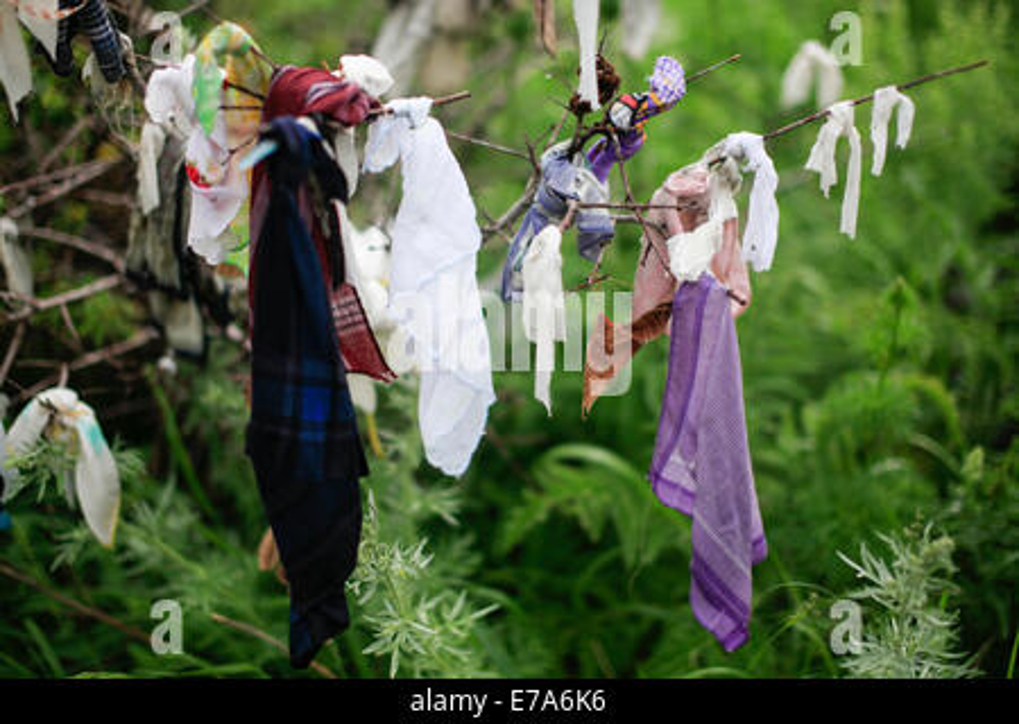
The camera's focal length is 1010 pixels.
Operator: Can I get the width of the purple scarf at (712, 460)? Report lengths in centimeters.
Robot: Just about 7.8 cm.
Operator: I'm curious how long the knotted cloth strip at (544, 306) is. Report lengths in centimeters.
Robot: Maybe 14.0 cm.
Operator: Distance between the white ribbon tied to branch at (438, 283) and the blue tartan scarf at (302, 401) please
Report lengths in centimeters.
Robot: Around 13.5 cm, point to point.
